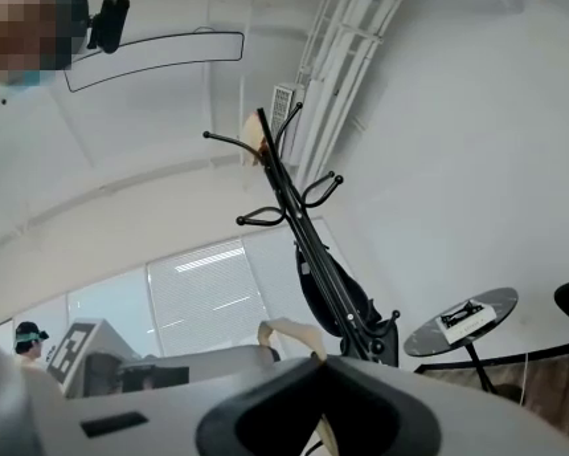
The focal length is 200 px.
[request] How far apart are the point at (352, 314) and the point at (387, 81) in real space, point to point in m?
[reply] 2.11 m
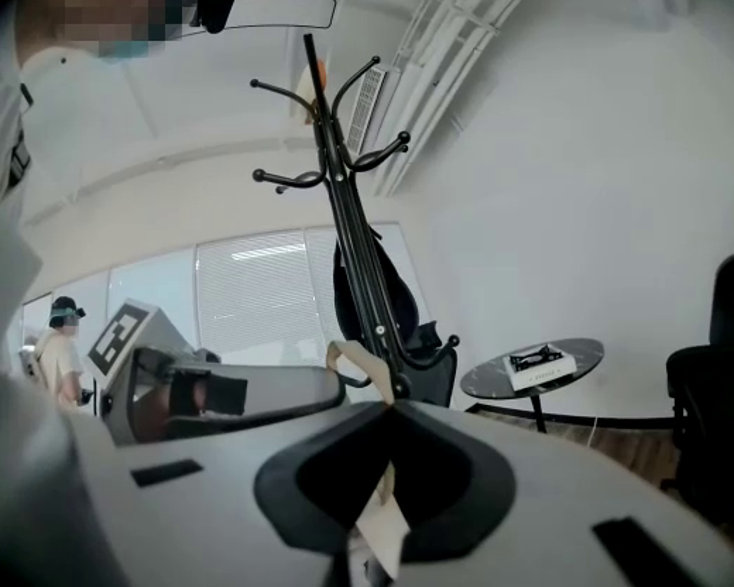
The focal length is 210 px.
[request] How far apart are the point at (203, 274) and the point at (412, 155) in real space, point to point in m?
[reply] 2.31 m
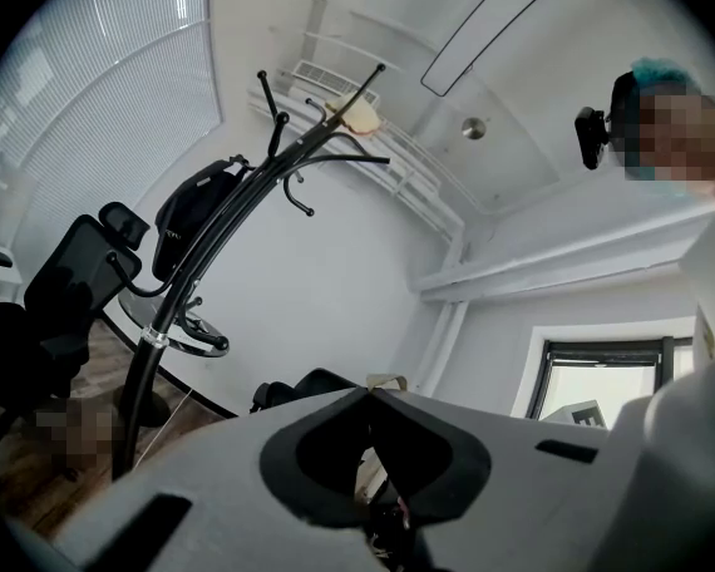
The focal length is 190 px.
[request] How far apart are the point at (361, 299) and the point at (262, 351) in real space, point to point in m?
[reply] 1.02 m
